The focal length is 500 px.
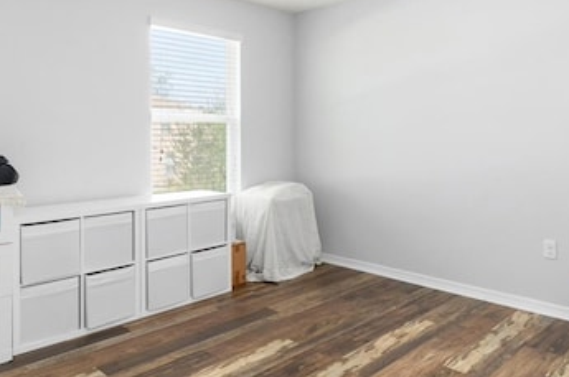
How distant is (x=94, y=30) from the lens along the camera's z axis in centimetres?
347

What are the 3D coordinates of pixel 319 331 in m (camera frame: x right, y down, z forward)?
(0.22, 0.89, 3.22)

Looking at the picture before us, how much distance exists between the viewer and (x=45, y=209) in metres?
3.14

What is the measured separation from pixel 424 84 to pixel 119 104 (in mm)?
2381

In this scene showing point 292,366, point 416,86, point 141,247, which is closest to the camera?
point 292,366

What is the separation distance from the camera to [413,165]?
4143mm

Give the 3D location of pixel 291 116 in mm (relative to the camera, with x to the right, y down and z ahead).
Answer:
(65, -740, 4994)

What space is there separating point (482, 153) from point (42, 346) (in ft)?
10.5

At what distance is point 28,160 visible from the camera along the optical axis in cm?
322

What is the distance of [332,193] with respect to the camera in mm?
4767

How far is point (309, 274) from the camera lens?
4475 millimetres

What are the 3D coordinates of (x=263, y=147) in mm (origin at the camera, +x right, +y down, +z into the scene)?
(-205, -402, 4734)

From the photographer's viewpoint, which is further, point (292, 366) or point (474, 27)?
point (474, 27)

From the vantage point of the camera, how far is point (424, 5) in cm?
390

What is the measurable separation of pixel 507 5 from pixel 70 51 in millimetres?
3071

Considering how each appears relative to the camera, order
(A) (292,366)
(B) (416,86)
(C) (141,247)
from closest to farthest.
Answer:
(A) (292,366) → (C) (141,247) → (B) (416,86)

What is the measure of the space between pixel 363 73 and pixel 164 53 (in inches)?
68.0

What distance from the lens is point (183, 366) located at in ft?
9.09

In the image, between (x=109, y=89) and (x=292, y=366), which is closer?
(x=292, y=366)

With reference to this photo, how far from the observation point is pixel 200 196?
3814 millimetres

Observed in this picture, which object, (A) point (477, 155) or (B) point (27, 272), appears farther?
(A) point (477, 155)

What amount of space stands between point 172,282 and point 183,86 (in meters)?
1.59

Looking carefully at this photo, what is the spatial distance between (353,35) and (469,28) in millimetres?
1077
